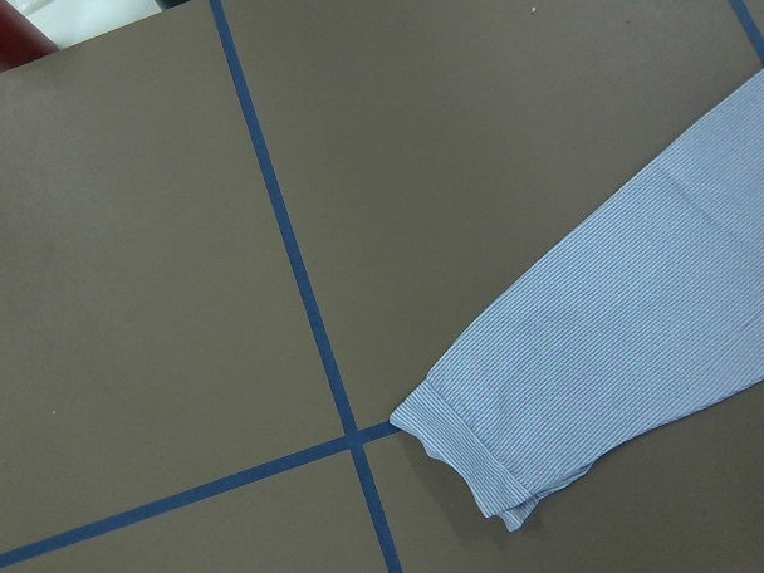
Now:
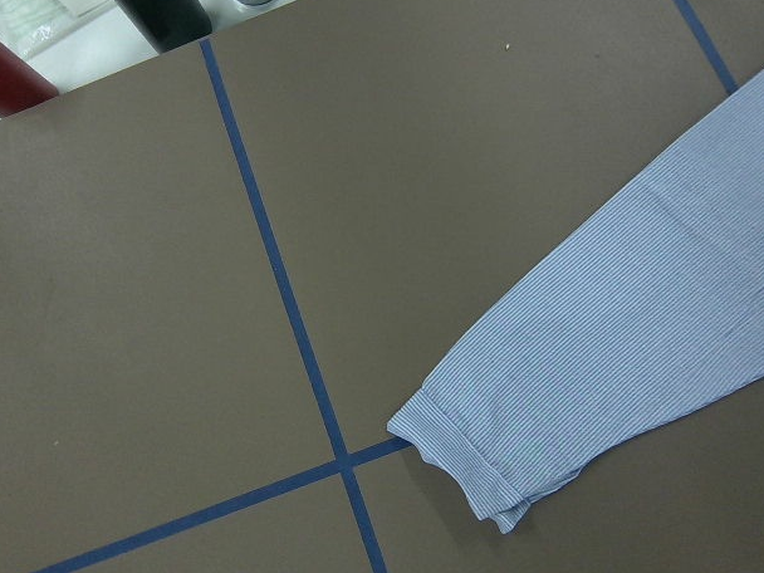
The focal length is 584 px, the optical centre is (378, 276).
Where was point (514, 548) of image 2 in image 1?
[521, 546]
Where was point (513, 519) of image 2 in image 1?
[520, 517]
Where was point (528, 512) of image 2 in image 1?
[536, 508]
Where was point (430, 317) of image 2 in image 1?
[439, 299]
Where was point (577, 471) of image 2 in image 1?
[587, 467]
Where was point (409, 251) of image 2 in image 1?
[419, 230]
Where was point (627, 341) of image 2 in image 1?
[645, 331]
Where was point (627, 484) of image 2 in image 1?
[638, 479]
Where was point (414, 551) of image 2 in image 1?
[414, 540]
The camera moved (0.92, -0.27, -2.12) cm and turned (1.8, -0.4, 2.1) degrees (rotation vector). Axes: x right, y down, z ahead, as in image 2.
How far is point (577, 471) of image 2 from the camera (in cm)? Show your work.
In image 1: (587, 467)
Lens distortion: small
With the camera's turn undone = (587, 467) rotated by (-1.8, 0.4, -2.1) degrees = (601, 480)
Shift in x = 601 - 577 = 24 px
Pixels from centre = 601 - 378 = 223 px
Depth = (focal length * move right - pixels from centre * move ahead) / shift = (584 * 0.92 - 223 * (-2.12)) / 24 = (537.28 - (-472.76)) / 24 = 1010.04 / 24 = 42.1 cm
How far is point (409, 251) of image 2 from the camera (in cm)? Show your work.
In image 1: (419, 230)
Lens distortion: small
With the camera's turn undone = (419, 230) rotated by (-1.8, 0.4, -2.1) degrees = (422, 247)
Shift in x = 422 - 409 = 13 px
Pixels from centre = 422 - 378 = 44 px
Depth = (focal length * move right - pixels from centre * move ahead) / shift = (584 * 0.92 - 44 * (-2.12)) / 13 = (537.28 - (-93.28)) / 13 = 630.56 / 13 = 48.5 cm
